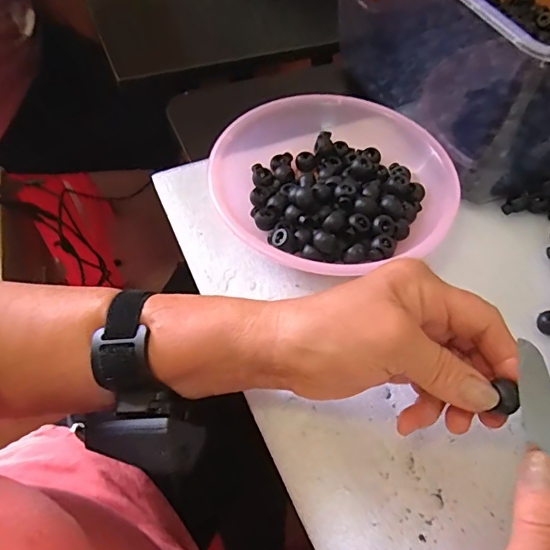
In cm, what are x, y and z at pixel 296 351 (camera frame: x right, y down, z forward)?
(1.1, 3.8, 24.2)

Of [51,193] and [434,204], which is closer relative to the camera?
[434,204]

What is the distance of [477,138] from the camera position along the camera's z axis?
41.8cm

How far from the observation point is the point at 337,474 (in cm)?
28.4

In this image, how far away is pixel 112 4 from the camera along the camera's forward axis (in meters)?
0.650

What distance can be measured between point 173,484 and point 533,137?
1.686 feet

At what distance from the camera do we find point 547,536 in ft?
0.652

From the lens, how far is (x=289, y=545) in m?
0.903

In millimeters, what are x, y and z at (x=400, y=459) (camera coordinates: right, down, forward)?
(77, 113, 290)

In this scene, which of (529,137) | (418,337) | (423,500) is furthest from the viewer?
(529,137)

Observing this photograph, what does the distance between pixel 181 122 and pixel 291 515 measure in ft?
2.460

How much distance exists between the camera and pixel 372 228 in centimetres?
35.9

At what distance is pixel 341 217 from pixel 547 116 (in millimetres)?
224

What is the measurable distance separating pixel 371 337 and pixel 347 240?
0.461 feet

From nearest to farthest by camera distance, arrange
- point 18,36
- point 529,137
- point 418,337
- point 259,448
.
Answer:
point 418,337
point 529,137
point 259,448
point 18,36

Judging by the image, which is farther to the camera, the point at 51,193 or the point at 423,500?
the point at 51,193

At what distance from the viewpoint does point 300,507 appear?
11.05 inches

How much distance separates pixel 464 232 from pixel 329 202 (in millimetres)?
115

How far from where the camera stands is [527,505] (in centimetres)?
21.1

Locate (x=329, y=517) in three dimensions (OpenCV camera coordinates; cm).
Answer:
(3.1, 14.0, 27.3)

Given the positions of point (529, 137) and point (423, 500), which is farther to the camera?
point (529, 137)

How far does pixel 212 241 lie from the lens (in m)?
0.384

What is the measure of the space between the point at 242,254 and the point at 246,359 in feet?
0.430
